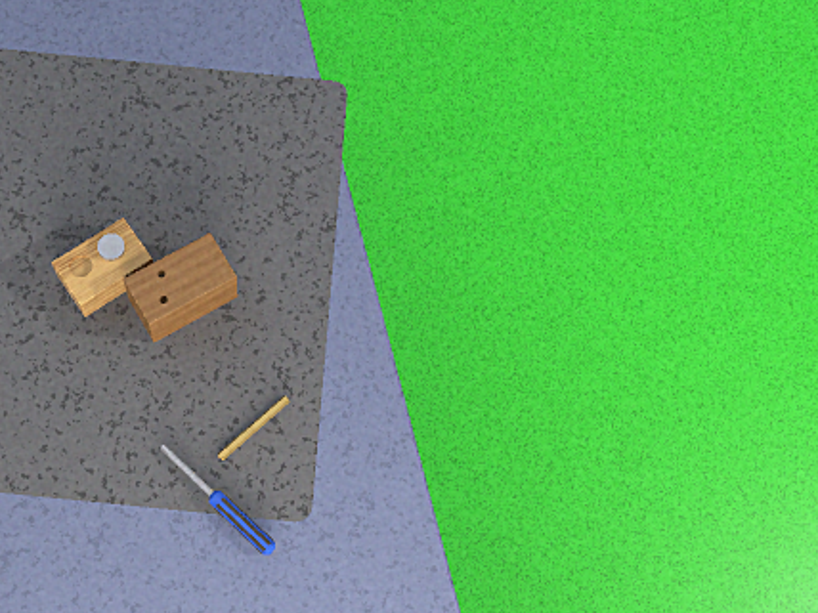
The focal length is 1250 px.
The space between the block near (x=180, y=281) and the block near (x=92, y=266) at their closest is 0.9 centimetres.
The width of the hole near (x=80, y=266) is 2.1 centimetres.
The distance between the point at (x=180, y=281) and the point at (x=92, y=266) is 8.6 centimetres.
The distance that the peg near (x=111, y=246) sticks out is 0.7 centimetres.
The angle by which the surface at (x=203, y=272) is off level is 0 degrees.
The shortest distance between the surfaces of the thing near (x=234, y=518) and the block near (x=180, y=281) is 9.4 centimetres.
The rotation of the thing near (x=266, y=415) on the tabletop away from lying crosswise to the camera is 44 degrees.
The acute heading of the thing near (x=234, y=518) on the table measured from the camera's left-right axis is 41 degrees.
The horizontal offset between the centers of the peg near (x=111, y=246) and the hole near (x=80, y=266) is 3.2 centimetres.
